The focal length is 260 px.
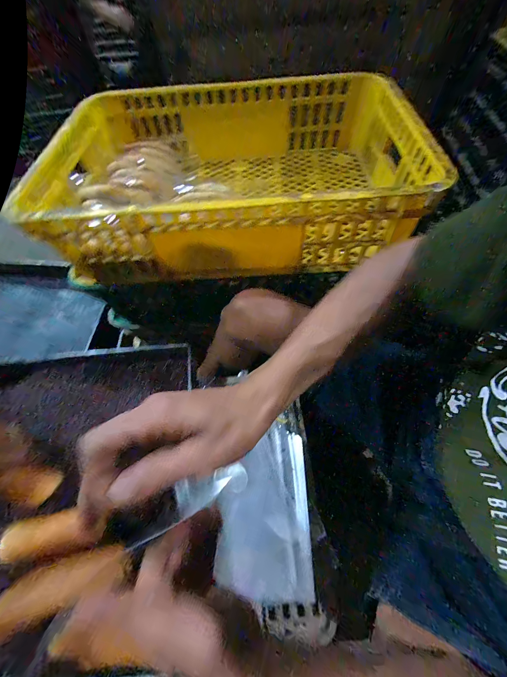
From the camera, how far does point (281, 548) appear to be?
14.29 inches

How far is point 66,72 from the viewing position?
2.327 feet

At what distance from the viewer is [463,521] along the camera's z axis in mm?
278

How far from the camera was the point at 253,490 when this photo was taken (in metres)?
0.396

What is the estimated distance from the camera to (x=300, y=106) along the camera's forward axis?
0.571 m

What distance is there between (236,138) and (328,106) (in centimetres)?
23.3

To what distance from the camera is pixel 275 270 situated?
1.464 feet

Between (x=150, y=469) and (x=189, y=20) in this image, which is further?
(x=189, y=20)

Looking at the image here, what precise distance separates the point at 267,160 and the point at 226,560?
2.635 feet

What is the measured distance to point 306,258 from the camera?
45.5 cm

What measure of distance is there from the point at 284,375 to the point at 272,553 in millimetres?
315

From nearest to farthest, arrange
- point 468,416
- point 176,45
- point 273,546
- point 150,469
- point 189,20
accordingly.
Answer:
1. point 150,469
2. point 468,416
3. point 273,546
4. point 189,20
5. point 176,45

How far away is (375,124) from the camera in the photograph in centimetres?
59.9

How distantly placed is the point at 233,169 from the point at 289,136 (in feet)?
0.503

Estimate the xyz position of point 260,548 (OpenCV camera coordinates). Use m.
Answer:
(0.010, 0.306, 0.364)

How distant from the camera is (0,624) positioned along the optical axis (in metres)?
0.287

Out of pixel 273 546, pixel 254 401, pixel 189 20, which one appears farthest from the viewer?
pixel 189 20

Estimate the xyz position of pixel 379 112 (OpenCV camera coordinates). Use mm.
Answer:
(272, -487, 566)

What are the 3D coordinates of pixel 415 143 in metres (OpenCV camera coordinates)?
(0.255, -0.305, 0.408)

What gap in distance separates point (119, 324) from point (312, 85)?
64.0 centimetres

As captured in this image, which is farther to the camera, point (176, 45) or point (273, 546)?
point (176, 45)

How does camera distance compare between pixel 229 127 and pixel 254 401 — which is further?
pixel 229 127

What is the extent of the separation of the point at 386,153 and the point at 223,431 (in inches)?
22.81
